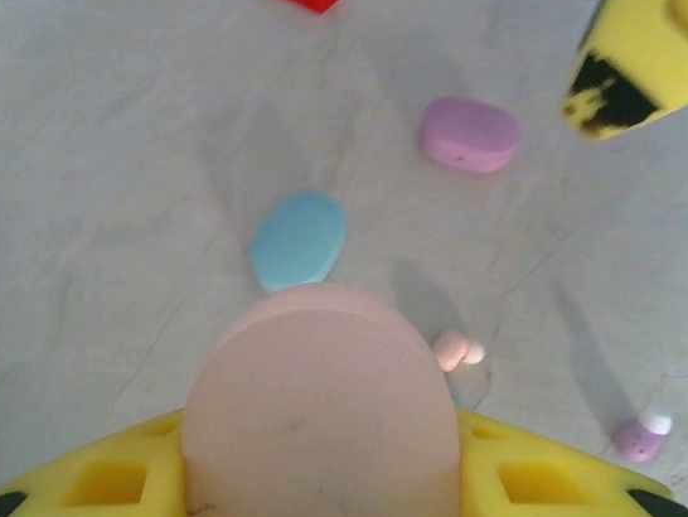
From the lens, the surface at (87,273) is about 0.262 metres away.
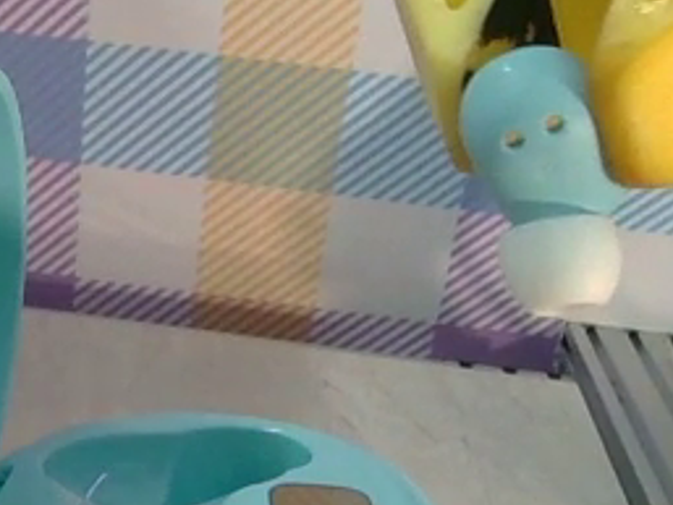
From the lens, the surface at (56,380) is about 0.589 metres away.
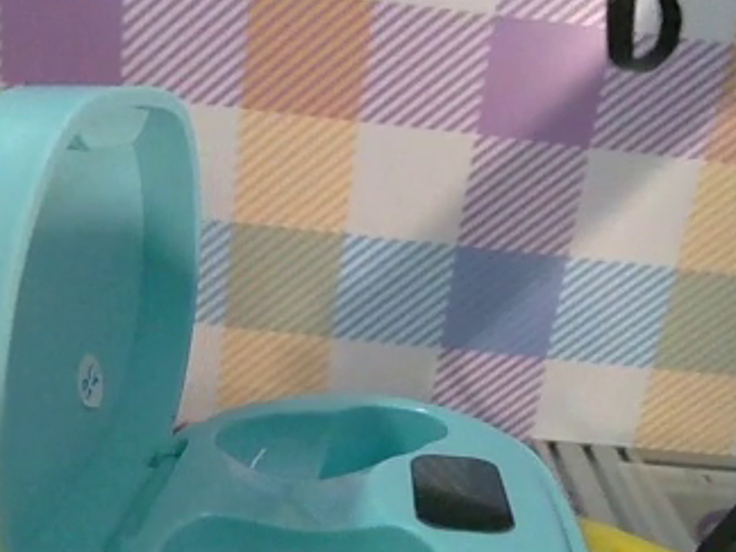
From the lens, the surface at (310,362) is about 0.726 metres away.
